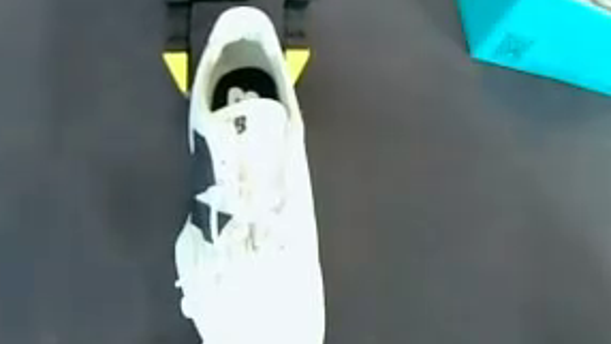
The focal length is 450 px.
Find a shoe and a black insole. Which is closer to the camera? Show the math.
Shoe: at (246, 257), depth ≈ 29.6 cm
Black insole: at (246, 77), depth ≈ 37.6 cm
Comparison: 29.6 < 37.6
Closer to the camera: shoe
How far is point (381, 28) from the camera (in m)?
0.489
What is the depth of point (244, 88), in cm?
37.7
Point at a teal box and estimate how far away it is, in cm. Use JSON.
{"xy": [522, 24], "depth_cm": 43.0}
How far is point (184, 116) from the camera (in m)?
0.408
